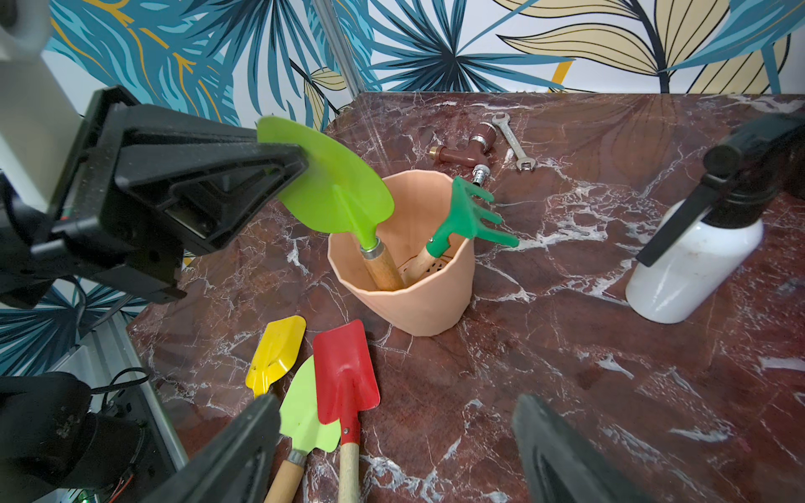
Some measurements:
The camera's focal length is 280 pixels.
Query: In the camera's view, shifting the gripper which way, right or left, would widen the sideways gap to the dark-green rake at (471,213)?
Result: left
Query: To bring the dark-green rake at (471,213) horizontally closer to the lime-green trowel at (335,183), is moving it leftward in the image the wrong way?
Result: no
